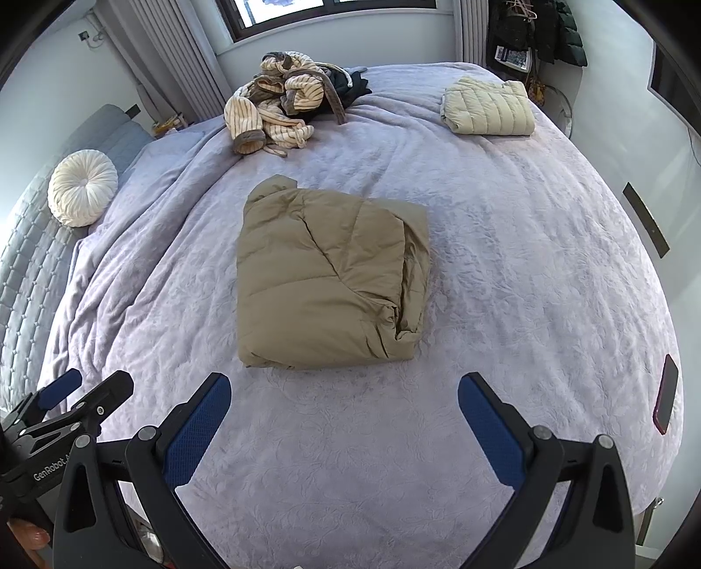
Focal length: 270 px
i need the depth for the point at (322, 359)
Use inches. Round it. 13 in.
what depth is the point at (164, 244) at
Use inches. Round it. 25 in.
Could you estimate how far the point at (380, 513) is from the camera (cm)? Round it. 28 cm.
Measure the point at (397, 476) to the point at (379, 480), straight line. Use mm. 25 mm.
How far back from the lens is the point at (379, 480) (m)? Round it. 0.31 m.
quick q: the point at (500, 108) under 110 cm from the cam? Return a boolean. True
